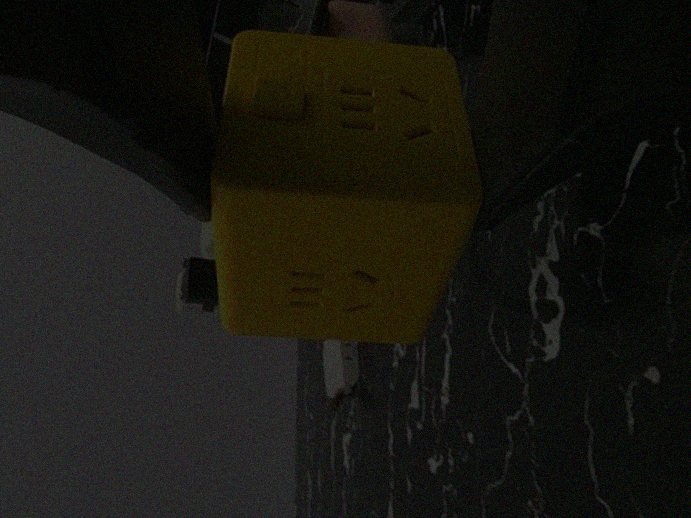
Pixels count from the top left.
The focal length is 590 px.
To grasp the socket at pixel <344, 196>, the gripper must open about 55 millimetres.
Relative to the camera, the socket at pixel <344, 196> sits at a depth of 119 millimetres.
